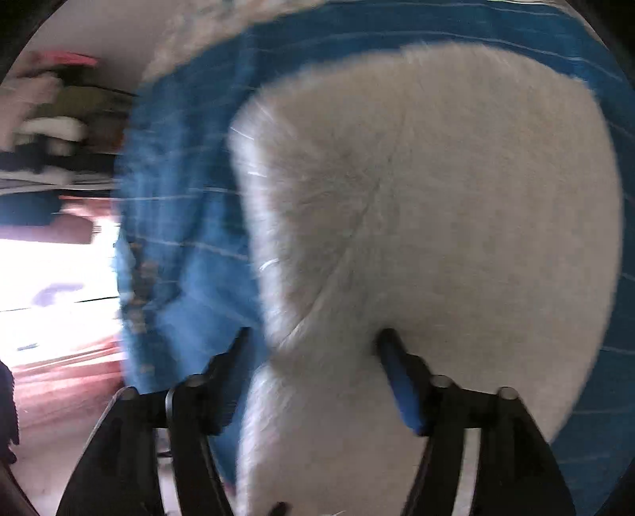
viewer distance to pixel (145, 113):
0.272 m
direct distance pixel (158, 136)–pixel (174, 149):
0.063 m
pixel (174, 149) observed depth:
0.240 m
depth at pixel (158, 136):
0.256 m
